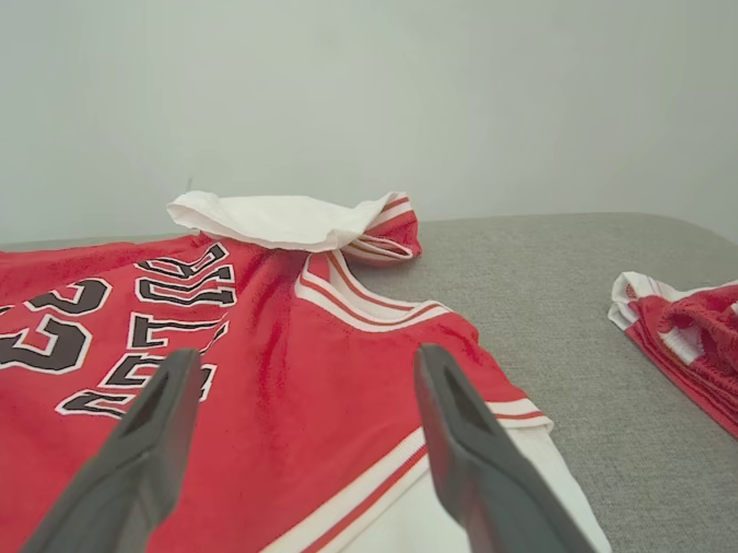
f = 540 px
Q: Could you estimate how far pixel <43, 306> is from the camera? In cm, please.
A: Approximately 27.6 centimeters.
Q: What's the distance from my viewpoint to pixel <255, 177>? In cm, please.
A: Its depth is about 61.8 centimeters.
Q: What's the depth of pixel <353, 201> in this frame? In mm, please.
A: 640 millimeters.
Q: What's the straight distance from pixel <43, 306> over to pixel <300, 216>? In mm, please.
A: About 161 millimeters.
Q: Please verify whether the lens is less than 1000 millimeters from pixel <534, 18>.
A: yep
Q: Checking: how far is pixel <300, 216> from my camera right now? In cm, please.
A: Roughly 35.4 centimeters.
